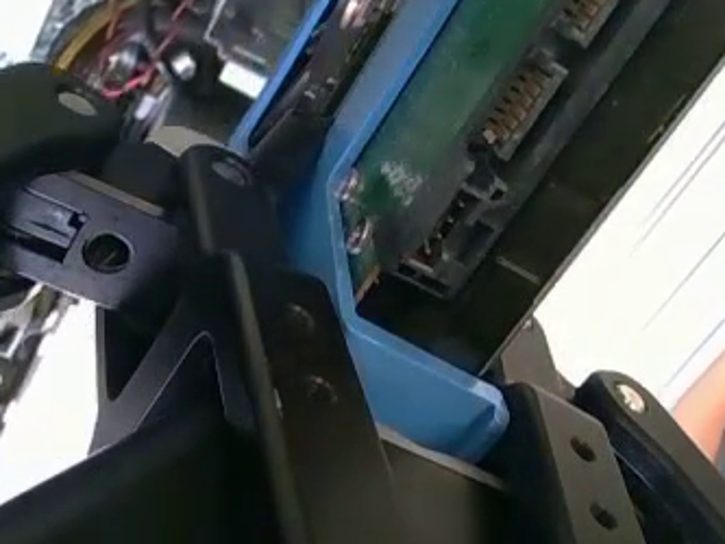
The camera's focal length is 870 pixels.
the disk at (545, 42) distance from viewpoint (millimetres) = 108
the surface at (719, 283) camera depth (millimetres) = 532
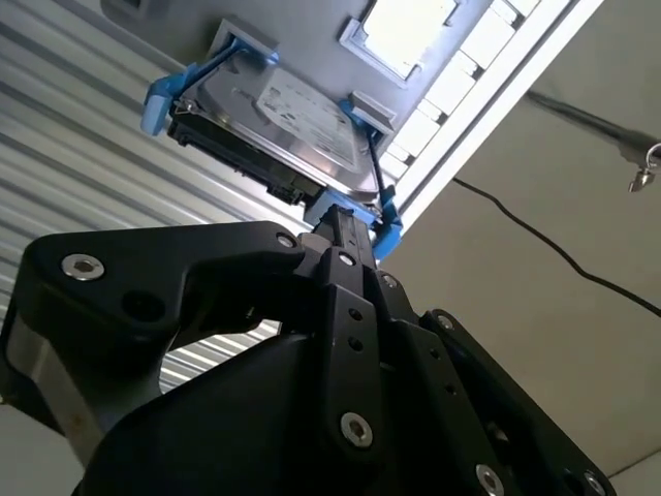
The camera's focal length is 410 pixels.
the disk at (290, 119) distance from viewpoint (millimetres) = 200
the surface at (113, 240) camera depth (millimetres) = 80
